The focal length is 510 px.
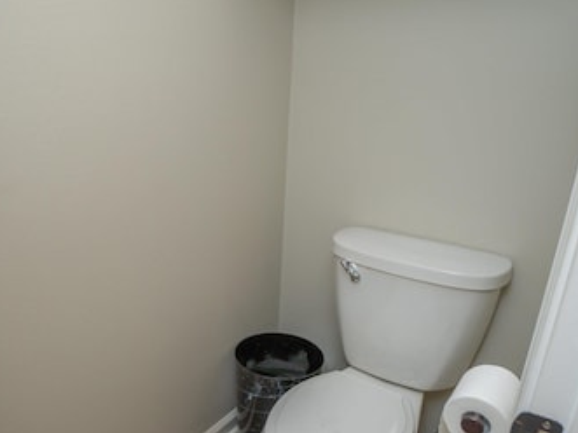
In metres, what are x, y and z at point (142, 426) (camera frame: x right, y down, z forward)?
(-0.46, 0.65, 1.46)

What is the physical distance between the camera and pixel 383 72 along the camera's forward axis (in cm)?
168

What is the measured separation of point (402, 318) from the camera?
1.54m

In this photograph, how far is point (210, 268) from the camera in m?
1.62

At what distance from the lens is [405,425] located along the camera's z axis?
1.44m

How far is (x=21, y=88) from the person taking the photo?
1.00 m

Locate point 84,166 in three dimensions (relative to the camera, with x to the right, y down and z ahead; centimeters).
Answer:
(-48, -12, 115)

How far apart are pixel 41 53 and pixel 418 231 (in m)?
1.21

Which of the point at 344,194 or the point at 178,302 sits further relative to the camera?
the point at 344,194

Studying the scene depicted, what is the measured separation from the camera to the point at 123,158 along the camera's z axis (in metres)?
1.24

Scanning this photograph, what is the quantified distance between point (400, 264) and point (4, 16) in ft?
3.79

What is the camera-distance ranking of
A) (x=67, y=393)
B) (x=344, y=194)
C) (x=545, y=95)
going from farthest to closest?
(x=344, y=194)
(x=545, y=95)
(x=67, y=393)

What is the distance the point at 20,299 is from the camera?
3.44 feet

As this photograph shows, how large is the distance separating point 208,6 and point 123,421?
1.20m

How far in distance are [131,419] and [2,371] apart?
0.50 m

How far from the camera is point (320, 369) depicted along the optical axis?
1.91 metres

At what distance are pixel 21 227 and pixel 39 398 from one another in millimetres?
436

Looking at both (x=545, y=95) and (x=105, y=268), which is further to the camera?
(x=545, y=95)

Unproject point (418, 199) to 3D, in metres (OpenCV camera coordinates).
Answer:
(0.39, -0.04, 1.69)

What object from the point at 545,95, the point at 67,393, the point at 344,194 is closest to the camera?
the point at 67,393

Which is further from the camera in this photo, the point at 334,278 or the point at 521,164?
the point at 334,278

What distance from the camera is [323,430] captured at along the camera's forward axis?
137cm

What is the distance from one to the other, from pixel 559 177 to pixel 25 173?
1359 millimetres
